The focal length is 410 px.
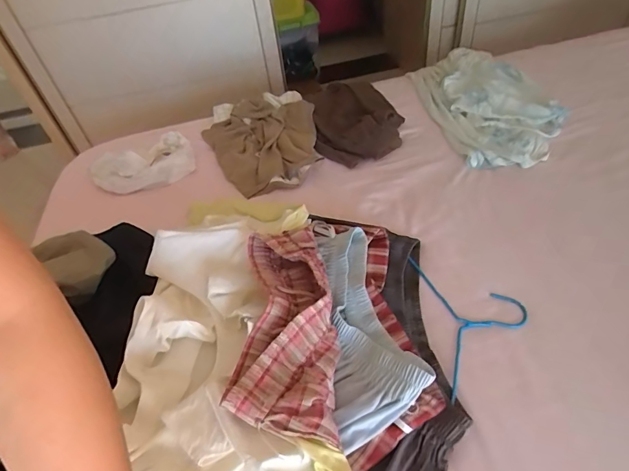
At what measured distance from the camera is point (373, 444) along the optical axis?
0.46 m

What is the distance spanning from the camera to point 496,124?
88.2 cm

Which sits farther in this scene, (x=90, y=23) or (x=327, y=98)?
(x=90, y=23)

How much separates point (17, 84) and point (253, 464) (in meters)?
1.42

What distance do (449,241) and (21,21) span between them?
4.302ft

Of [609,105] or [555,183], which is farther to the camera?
[609,105]

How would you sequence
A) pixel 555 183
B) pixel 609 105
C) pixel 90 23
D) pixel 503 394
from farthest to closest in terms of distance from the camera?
pixel 90 23, pixel 609 105, pixel 555 183, pixel 503 394

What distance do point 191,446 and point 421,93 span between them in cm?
95.0

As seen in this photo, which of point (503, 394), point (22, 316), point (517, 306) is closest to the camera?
point (22, 316)

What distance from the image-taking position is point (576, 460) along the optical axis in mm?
457

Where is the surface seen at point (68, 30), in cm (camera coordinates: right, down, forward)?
(-74.1, -61.8, 122.5)

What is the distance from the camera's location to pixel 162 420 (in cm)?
42.1

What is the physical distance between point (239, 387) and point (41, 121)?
1364 millimetres

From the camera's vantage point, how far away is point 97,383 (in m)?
0.26

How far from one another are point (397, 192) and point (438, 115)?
27.9cm

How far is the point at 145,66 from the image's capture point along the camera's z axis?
4.522ft

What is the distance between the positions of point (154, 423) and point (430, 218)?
52.3 cm

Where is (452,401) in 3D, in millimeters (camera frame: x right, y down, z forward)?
(171, 206, 506)

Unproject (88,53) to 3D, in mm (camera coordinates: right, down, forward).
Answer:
(-715, -577, 1291)

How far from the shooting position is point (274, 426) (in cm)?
42.2

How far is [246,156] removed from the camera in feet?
2.87

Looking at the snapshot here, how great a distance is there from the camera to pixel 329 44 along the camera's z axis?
7.691ft
